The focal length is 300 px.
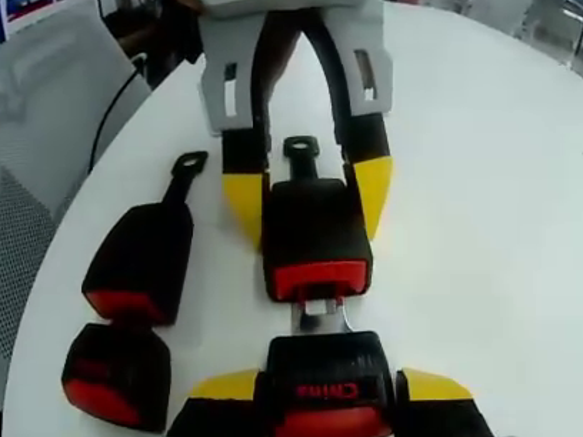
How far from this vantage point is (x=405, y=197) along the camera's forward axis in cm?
20.3

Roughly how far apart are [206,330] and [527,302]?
192mm

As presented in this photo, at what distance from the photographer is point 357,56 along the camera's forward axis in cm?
13.2

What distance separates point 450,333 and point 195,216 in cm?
18.1

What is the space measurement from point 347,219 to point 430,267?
2.44 inches

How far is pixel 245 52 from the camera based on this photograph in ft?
0.418

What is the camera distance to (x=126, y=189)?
240 millimetres

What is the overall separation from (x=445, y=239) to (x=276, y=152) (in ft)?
0.480

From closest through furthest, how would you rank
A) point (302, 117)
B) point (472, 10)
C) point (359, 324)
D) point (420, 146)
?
point (359, 324), point (420, 146), point (302, 117), point (472, 10)

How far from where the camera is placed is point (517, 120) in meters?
0.282

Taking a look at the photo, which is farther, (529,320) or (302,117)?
(302,117)

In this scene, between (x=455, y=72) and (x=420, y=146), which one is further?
(x=455, y=72)

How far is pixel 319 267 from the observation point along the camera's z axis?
13.6cm

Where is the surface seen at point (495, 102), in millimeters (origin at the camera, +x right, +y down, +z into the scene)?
(259, -162, 312)

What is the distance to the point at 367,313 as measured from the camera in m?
0.149

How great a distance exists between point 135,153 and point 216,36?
0.203m

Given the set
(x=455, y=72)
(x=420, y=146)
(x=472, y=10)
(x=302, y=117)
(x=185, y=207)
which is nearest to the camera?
(x=185, y=207)

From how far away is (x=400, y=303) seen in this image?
0.498ft

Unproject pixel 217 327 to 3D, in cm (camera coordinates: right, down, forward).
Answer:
(-4.0, 5.6, 14.9)

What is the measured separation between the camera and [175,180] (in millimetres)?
222

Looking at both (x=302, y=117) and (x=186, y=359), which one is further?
(x=302, y=117)

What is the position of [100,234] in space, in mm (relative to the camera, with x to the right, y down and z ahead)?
(-149, 9, 203)

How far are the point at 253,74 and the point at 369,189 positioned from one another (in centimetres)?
8.3
